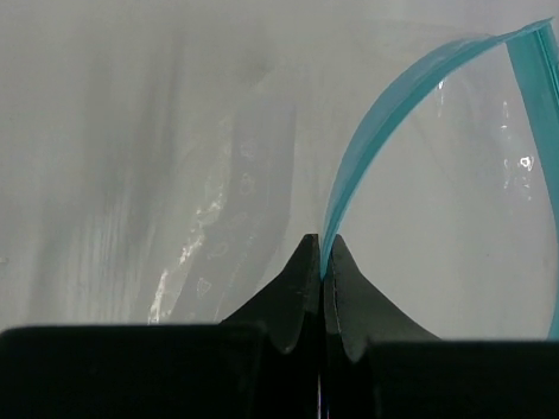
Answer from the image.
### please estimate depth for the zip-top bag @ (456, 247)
Roughly 43.1 cm.

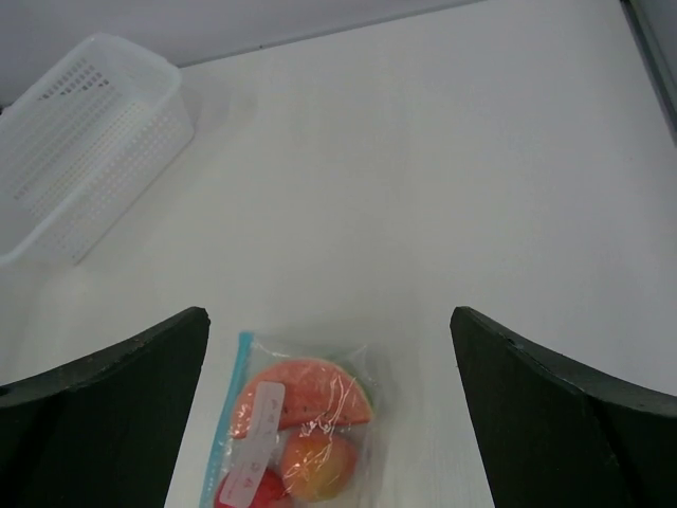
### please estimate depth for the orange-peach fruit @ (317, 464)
Roughly 35.0 cm.

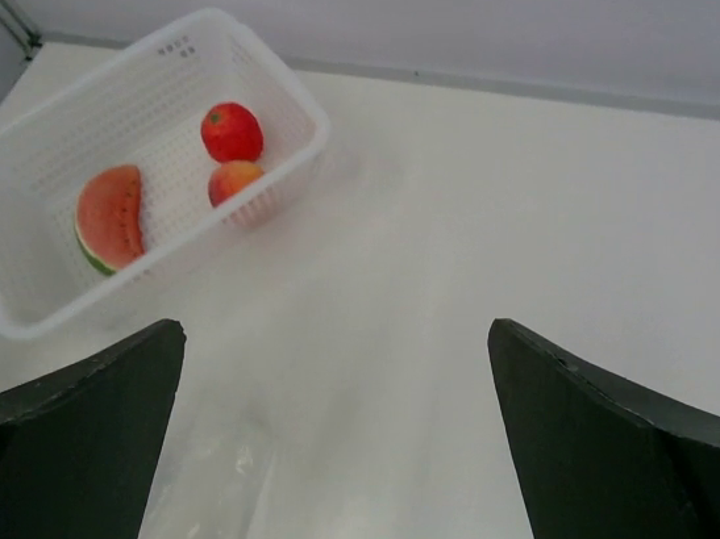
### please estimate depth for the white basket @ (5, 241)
Roughly 50.7 cm.

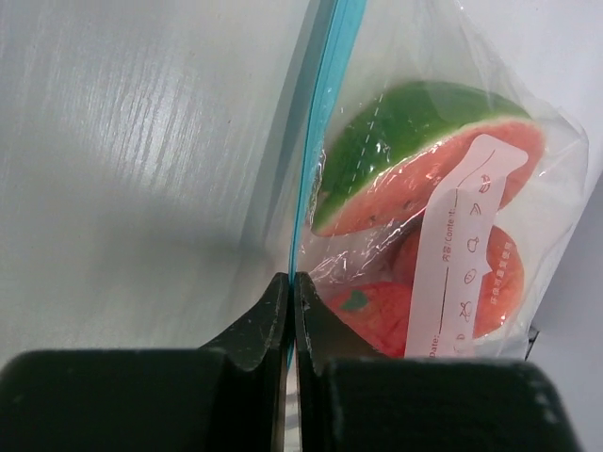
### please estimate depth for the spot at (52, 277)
Roughly 10.5 cm.

